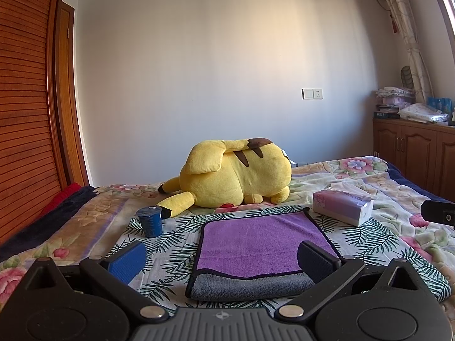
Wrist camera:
[request] For a person facing the camera, which one is on their right, the blue cup near (150, 217) or the yellow plush toy near (220, 172)?
A. the blue cup B. the yellow plush toy
[reply] A.
[request] Would the blue cup near (150, 217) have to move leftward in the picture to reach its centre?
A. yes B. no
[reply] B.
